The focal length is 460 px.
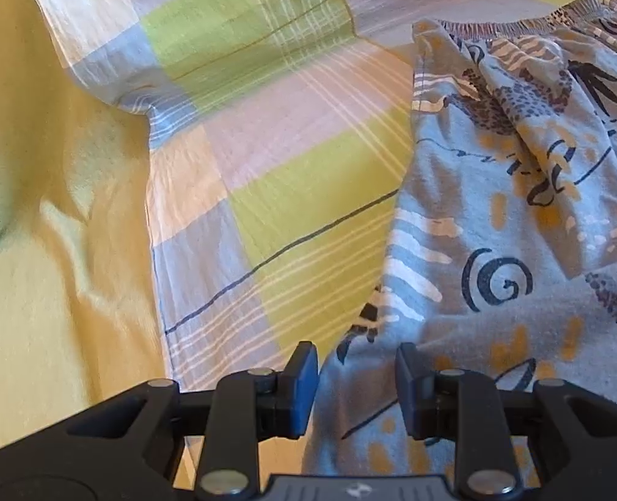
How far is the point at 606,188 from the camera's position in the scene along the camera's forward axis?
18.3cm

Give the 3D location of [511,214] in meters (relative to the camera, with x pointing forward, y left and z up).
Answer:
(0.195, -0.094, 0.017)

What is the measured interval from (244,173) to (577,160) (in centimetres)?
20.8

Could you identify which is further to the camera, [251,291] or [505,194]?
[251,291]

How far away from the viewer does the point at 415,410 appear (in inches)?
3.75

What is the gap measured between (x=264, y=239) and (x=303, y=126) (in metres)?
0.103

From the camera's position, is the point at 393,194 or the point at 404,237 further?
the point at 393,194

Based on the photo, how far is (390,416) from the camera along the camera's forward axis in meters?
0.164

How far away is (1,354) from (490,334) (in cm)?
36.2

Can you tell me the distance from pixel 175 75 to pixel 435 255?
27.3cm

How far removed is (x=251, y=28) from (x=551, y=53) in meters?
0.235

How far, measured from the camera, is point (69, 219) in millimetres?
404

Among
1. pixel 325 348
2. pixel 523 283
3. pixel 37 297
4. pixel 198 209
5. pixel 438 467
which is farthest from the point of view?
pixel 37 297

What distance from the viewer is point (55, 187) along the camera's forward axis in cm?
41.0

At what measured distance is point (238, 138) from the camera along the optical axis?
1.103 feet

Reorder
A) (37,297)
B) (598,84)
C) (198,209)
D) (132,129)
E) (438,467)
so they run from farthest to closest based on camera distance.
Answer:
(132,129) → (37,297) → (198,209) → (598,84) → (438,467)

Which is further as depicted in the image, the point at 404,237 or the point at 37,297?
the point at 37,297

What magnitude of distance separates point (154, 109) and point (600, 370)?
383mm

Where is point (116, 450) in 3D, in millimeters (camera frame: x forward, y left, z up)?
(67, 33, -34)

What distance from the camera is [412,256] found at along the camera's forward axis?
19.9 centimetres

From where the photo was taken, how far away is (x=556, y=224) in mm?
183

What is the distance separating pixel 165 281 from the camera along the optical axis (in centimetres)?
27.2

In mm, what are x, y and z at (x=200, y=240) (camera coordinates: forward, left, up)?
(280, 68, 6)
